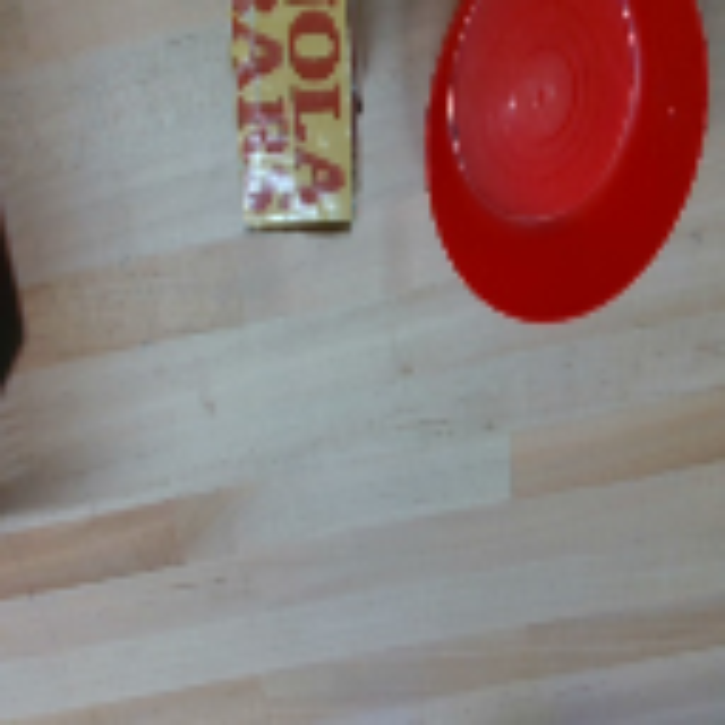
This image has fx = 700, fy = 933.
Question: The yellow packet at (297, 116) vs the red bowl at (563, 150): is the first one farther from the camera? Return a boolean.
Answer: False

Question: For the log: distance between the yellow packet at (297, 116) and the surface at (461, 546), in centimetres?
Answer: 23 centimetres

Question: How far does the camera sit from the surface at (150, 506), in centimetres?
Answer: 41 centimetres

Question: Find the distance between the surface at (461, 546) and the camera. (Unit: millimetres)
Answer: 418 millimetres

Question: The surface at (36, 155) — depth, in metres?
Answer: 0.34 metres

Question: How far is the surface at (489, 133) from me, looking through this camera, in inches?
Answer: 13 inches

